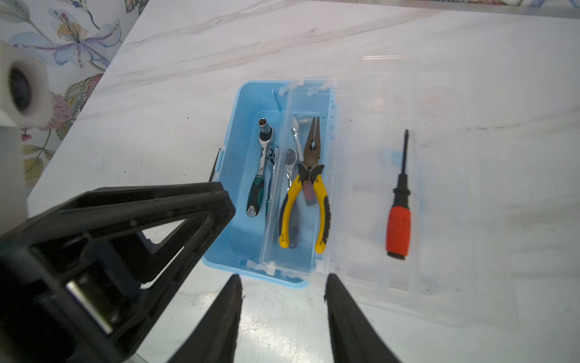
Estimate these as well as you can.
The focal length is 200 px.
Between the orange screwdriver at (399, 214) and the yellow-handled pliers at (309, 168), which has the smaller pixel column number, counting from the image's left edge: the yellow-handled pliers at (309, 168) or the orange screwdriver at (399, 214)?

The yellow-handled pliers.

After turning this image a quarter turn counterclockwise, is the orange screwdriver at (399, 214) above or below the yellow-handled pliers at (309, 168)?

Above.

